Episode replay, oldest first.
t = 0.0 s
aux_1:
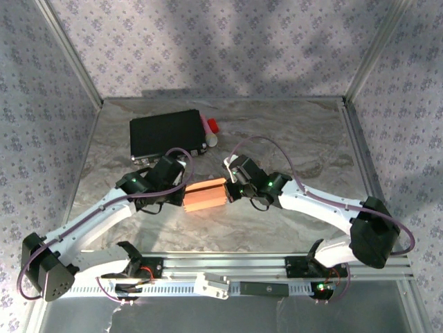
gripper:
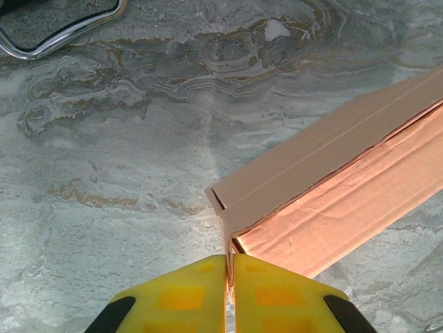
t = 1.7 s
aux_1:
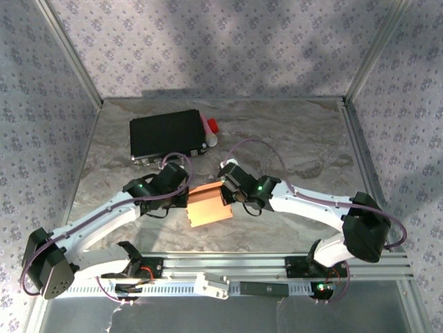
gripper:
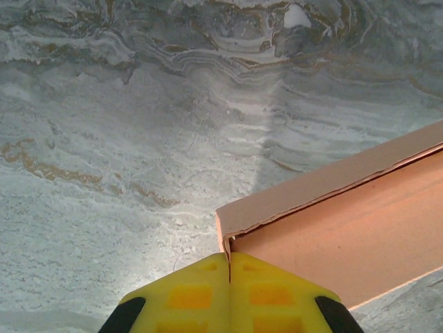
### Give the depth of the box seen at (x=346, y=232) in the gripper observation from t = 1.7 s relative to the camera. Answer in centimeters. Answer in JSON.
{"result_cm": 10.7}

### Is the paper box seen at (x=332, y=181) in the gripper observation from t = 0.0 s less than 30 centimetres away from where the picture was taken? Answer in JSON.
{"result": true}

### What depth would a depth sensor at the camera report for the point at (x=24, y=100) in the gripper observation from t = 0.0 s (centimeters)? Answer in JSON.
{"result_cm": 21.7}

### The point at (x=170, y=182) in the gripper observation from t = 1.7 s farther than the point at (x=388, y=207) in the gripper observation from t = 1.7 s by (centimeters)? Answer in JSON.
{"result_cm": 8.2}

